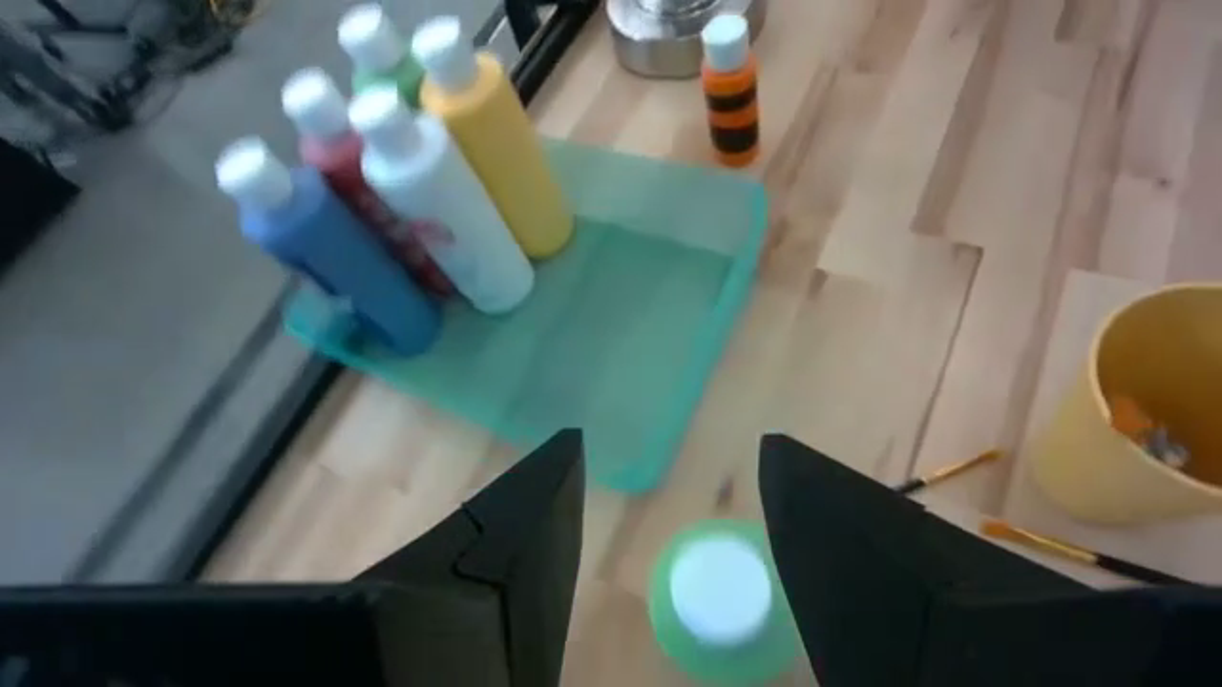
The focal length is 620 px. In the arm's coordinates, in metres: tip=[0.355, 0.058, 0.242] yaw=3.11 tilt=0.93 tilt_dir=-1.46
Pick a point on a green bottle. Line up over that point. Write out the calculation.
Green bottle: pixel (720, 596)
Spot straight below the gripper: (701, 556)
Gap right in the image ≈ 0.004 m
Gap up in the image ≈ -0.010 m
Image right, in the arm's axes = (cos(yaw), sin(yaw)) = (cos(3.11), sin(3.11)) = (-1.000, 0.032)
Image up, in the arm's axes = (-sin(yaw), cos(yaw)) = (-0.032, -1.000)
Move = gap right · image right + gap up · image up = 0.004 · (-1.000, 0.032) + (-0.010) · (-0.032, -1.000) = (-0.004, 0.010) m
New position = tip + move = (0.355, 0.058) + (-0.004, 0.010) = (0.351, 0.068) m
Distance to move = √((-0.004)² + 0.010²) = 0.011 m
Lined up before the move (within 0.02 m)? 0.011 < 0.02, so yes
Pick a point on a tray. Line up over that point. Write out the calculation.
Tray: pixel (657, 353)
Spot straight below the gripper: (701, 556)
Gap right in the image ≈ -0.026 m
Gap up in the image ≈ 0.161 m
Image right, in the arm's axes = (cos(yaw), sin(yaw)) = (cos(3.11), sin(3.11)) = (-1.000, 0.032)
Image up, in the arm's axes = (-sin(yaw), cos(yaw)) = (-0.032, -1.000)
Move = gap right · image right + gap up · image up = -0.026 · (-1.000, 0.032) + 0.161 · (-0.032, -1.000) = (0.021, -0.162) m
New position = tip + move = (0.355, 0.058) + (0.021, -0.162) = (0.376, -0.104) m
Distance to move = √(0.021² + (-0.162)²) = 0.163 m
Lined up before the move (within 0.02 m)? 0.163 ≥ 0.02, so no
